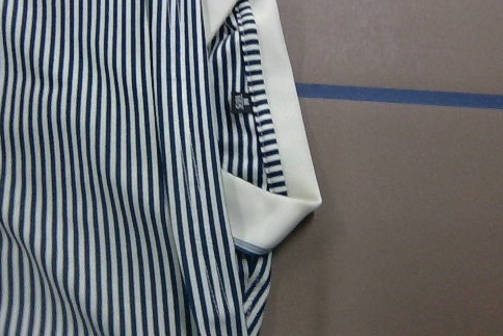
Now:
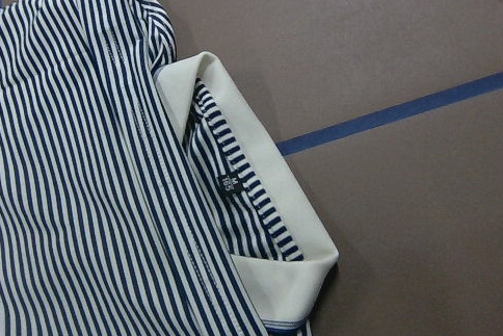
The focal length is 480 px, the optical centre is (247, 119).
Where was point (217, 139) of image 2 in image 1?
[243, 57]
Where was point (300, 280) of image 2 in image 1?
[278, 213]
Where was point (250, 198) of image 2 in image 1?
[256, 123]
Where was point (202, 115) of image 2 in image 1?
[236, 28]
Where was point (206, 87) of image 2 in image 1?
[249, 3]
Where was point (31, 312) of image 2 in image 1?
out of view
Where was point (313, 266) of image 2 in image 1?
[294, 205]
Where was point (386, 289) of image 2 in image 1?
[350, 247]
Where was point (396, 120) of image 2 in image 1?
[412, 103]
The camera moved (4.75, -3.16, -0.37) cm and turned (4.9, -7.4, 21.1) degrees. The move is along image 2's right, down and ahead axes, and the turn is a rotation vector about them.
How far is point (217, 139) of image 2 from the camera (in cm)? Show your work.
Same point in image 1: (243, 57)
Lens distortion: small
Without the rotation = (243, 57) rotated by (-4.9, 7.4, -21.1) degrees = (289, 92)
Disparity in x = 289 - 217 = 72 px
Pixels from centre = 289 - 247 = 42 px
Depth = (focal length × move right - pixels from centre × move ahead) / disparity = (480 × 4.75 - 42 × (-0.37)) / 72 = (2280 - (-15.54)) / 72 = 2295.54 / 72 = 31.9 cm
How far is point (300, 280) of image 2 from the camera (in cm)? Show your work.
Same point in image 1: (278, 213)
Lens distortion: small
Without the rotation = (278, 213) rotated by (-4.9, 7.4, -21.1) degrees = (382, 228)
Disparity in x = 382 - 300 = 82 px
Pixels from centre = 382 - 247 = 135 px
Depth = (focal length × move right - pixels from centre × move ahead) / disparity = (480 × 4.75 - 135 × (-0.37)) / 82 = (2280 - (-49.95)) / 82 = 2329.95 / 82 = 28.4 cm
